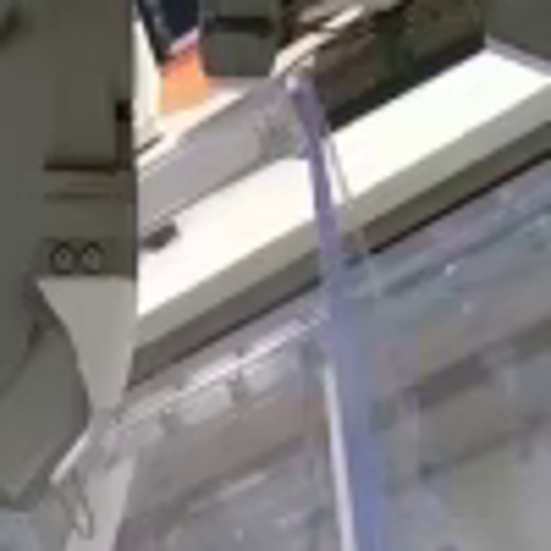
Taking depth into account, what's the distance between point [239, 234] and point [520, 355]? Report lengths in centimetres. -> about 39.1 centimetres
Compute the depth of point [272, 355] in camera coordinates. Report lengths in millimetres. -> about 248 millimetres
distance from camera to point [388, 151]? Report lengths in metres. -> about 0.581 metres
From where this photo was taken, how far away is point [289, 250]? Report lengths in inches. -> about 21.5 inches
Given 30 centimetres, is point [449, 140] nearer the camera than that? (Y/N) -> N
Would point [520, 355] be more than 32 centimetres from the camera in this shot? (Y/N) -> N
